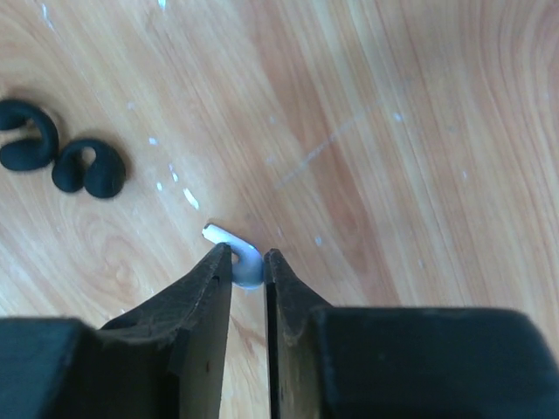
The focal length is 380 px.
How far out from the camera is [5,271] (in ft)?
0.530

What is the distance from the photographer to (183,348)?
60 millimetres

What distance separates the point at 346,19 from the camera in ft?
0.401

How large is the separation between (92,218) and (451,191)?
144 mm

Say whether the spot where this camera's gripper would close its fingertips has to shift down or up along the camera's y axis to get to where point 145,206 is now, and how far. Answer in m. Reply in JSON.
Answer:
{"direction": "up", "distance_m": 0.018}

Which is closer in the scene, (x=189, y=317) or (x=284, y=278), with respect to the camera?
(x=189, y=317)

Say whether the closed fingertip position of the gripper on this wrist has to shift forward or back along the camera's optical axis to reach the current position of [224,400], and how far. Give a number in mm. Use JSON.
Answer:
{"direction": "forward", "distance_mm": 47}

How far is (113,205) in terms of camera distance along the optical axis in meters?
0.149

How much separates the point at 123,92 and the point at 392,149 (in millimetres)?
100

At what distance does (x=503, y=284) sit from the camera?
16.6 centimetres

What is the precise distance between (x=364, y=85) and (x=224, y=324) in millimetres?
93

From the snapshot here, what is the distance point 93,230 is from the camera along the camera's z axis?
0.154 meters

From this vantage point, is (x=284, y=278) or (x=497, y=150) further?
(x=497, y=150)

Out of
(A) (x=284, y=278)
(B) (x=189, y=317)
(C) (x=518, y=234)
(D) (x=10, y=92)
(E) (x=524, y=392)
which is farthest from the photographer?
(C) (x=518, y=234)

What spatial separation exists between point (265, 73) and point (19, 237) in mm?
125

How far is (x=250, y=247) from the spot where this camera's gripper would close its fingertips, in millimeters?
8

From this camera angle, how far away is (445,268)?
162mm

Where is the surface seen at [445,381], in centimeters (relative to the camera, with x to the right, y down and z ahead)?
(1.3, 1.4, 3.1)

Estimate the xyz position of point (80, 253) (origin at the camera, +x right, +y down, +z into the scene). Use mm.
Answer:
(-86, 19, 158)

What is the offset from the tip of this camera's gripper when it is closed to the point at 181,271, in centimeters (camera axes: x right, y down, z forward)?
(-3.0, 1.0, 1.3)

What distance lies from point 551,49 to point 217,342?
0.141 meters

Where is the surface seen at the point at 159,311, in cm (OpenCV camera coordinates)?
(-2.7, 2.3, 8.2)

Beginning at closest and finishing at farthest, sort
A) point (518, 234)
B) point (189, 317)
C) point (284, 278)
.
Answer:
point (189, 317)
point (284, 278)
point (518, 234)

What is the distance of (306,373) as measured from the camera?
3.8cm

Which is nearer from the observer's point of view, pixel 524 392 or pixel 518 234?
pixel 524 392

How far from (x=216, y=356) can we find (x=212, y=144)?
2.97 inches

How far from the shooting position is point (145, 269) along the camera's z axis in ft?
0.530
